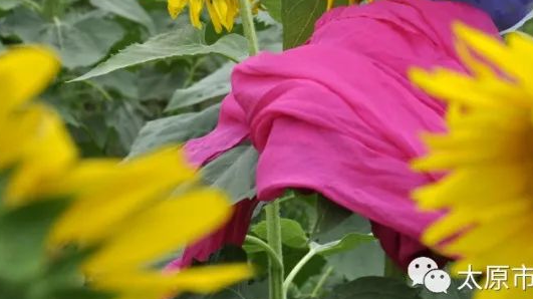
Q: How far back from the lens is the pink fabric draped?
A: 1.49 metres.
